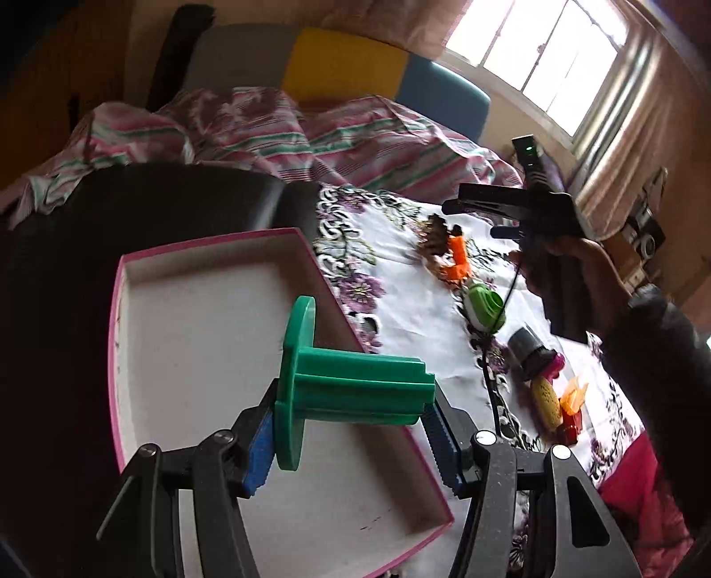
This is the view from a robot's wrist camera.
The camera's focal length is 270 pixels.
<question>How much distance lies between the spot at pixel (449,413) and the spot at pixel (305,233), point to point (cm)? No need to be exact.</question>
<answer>29</answer>
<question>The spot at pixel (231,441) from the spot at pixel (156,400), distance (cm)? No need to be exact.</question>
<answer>15</answer>
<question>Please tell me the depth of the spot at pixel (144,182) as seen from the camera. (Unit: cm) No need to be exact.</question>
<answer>31</answer>
